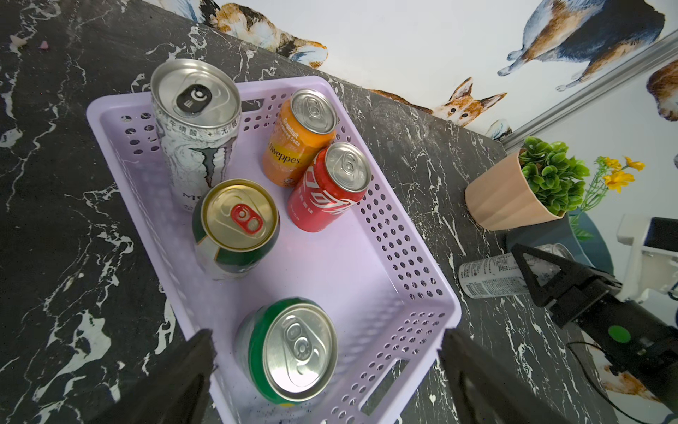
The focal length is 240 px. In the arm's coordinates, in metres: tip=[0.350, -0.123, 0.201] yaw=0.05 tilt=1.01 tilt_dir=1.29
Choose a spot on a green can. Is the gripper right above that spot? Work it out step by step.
Green can: at (236, 217)
Going straight down, the gripper lands at: (275, 338)
Gap right in the image ≈ -0.038 m
Gap up in the image ≈ 0.074 m
Image right, in the arm's axes = (cos(yaw), sin(yaw)) = (cos(0.05), sin(0.05)) = (0.999, 0.050)
Image up, in the arm's axes = (-sin(yaw), cos(yaw)) = (-0.050, 0.999)
Move = gap right × image right + gap up × image up = -0.038 × (0.999, 0.050) + 0.074 × (-0.050, 0.999) = (-0.042, 0.072) m
Target = tip + move = (0.350, -0.123) + (-0.042, 0.072) = (0.308, -0.051) m
Length of the move = √((-0.042)² + 0.072²) = 0.083 m
Lined up (within 0.02 m)? 0.083 ≥ 0.02, so no
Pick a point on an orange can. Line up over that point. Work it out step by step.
Orange can: at (304, 130)
Going straight down, the gripper lands at: (275, 338)
Gap right in the image ≈ 0.010 m
Gap up in the image ≈ 0.174 m
Image right, in the arm's axes = (cos(yaw), sin(yaw)) = (cos(0.05), sin(0.05)) = (0.999, 0.050)
Image up, in the arm's axes = (-sin(yaw), cos(yaw)) = (-0.050, 0.999)
Move = gap right × image right + gap up × image up = 0.010 × (0.999, 0.050) + 0.174 × (-0.050, 0.999) = (0.001, 0.174) m
Target = tip + move = (0.350, -0.123) + (0.001, 0.174) = (0.351, 0.051) m
Length of the move = √(0.001² + 0.174²) = 0.174 m
Already lined up (within 0.02 m)? 0.174 ≥ 0.02, so no
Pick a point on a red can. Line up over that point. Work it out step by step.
Red can: at (330, 189)
Going straight down, the gripper lands at: (275, 338)
Gap right in the image ≈ 0.042 m
Gap up in the image ≈ 0.122 m
Image right, in the arm's axes = (cos(yaw), sin(yaw)) = (cos(0.05), sin(0.05)) = (0.999, 0.050)
Image up, in the arm's axes = (-sin(yaw), cos(yaw)) = (-0.050, 0.999)
Move = gap right × image right + gap up × image up = 0.042 × (0.999, 0.050) + 0.122 × (-0.050, 0.999) = (0.036, 0.124) m
Target = tip + move = (0.350, -0.123) + (0.036, 0.124) = (0.386, 0.001) m
Length of the move = √(0.036² + 0.124²) = 0.129 m
Already lined up (within 0.02 m)? 0.129 ≥ 0.02, so no
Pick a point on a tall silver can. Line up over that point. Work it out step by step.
Tall silver can: at (196, 96)
Going straight down, the gripper lands at: (275, 338)
Gap right in the image ≈ -0.080 m
Gap up in the image ≈ 0.138 m
Image right, in the arm's axes = (cos(yaw), sin(yaw)) = (cos(0.05), sin(0.05)) = (0.999, 0.050)
Image up, in the arm's axes = (-sin(yaw), cos(yaw)) = (-0.050, 0.999)
Move = gap right × image right + gap up × image up = -0.080 × (0.999, 0.050) + 0.138 × (-0.050, 0.999) = (-0.087, 0.134) m
Target = tip + move = (0.350, -0.123) + (-0.087, 0.134) = (0.263, 0.011) m
Length of the move = √((-0.087)² + 0.134²) = 0.160 m
Already lined up (within 0.02 m)? 0.160 ≥ 0.02, so no
